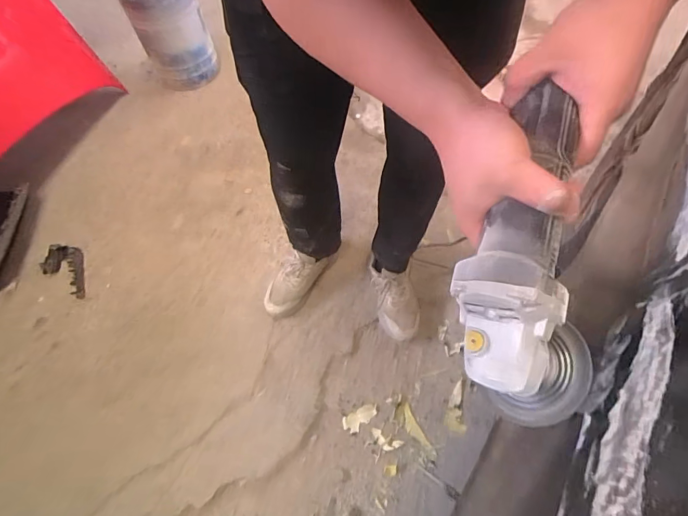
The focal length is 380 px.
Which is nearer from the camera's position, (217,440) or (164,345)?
(217,440)

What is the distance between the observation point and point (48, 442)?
36.44 inches

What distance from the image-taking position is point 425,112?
0.32 meters

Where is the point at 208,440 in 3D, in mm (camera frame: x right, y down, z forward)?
(-323, 436, 923)

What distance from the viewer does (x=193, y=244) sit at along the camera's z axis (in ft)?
4.03

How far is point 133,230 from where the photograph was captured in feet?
4.15

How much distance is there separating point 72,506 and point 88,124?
1338 mm

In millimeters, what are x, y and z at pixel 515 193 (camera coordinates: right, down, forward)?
(122, -46, 273)

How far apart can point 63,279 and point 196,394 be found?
57.5 cm

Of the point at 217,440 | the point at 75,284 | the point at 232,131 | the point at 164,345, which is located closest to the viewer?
the point at 217,440

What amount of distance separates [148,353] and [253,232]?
46.1 centimetres

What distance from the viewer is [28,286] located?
3.700 feet

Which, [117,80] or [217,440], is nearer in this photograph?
[217,440]

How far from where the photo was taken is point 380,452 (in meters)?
0.90

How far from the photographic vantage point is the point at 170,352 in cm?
103.7

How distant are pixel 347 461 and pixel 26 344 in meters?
0.90

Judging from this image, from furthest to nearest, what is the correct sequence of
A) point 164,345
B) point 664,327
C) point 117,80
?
1. point 117,80
2. point 164,345
3. point 664,327

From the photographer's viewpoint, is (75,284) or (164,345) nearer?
(164,345)

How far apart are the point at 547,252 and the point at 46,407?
1.17 m

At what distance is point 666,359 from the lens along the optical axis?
0.740 ft

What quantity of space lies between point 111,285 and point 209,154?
1.884 ft

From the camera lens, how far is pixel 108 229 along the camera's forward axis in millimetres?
1262

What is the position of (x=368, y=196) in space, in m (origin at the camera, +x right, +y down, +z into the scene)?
(0.086, -0.208, 1.309)
